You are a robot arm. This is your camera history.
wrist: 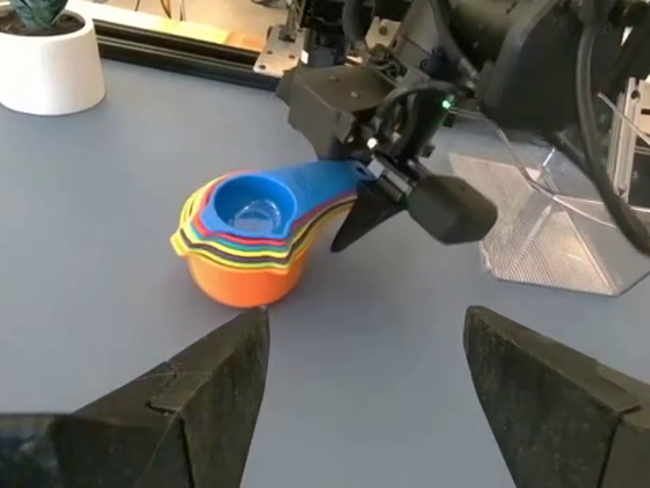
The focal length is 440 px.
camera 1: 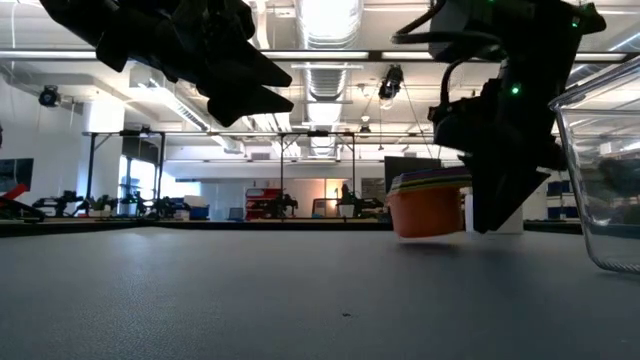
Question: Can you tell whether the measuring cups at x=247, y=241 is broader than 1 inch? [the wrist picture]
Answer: Yes.

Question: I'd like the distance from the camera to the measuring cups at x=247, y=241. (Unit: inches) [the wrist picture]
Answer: 10 inches.

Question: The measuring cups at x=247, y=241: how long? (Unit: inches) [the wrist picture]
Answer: 4 inches.

